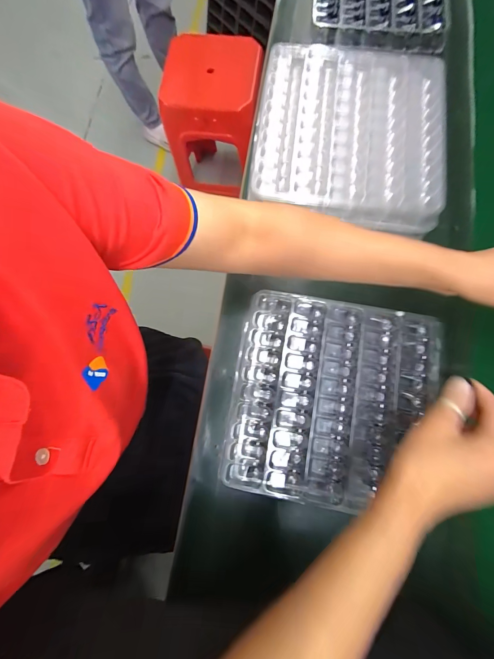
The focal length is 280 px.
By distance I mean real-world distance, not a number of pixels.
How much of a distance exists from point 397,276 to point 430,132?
264 mm

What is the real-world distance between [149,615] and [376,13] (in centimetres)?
95.9

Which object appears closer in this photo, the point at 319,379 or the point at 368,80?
the point at 319,379

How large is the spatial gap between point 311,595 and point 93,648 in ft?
0.61

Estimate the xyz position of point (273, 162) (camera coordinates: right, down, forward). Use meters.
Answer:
(0.040, -0.229, 0.382)

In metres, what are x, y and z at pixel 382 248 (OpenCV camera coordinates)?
(0.138, -0.081, 0.269)

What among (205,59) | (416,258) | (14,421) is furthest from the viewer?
(205,59)

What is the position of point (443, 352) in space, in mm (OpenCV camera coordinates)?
(285, 34, 376)

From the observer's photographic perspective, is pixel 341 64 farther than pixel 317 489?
Yes

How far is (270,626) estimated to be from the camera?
0.19 metres

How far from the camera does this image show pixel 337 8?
0.52 m

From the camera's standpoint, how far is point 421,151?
0.37 m

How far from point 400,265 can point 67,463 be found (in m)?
0.34

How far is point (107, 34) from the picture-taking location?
3.311ft

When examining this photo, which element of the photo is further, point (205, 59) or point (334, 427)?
point (205, 59)

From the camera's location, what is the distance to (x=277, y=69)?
1.321 ft

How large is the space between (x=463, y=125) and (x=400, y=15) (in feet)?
0.90

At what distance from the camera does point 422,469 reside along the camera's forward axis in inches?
8.38

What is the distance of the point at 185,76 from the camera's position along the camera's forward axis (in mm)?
899

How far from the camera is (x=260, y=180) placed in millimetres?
372

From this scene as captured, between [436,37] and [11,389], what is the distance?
2.670 feet

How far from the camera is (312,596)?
190 millimetres

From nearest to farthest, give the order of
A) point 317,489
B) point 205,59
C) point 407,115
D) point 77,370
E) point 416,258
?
point 77,370 → point 416,258 → point 317,489 → point 407,115 → point 205,59
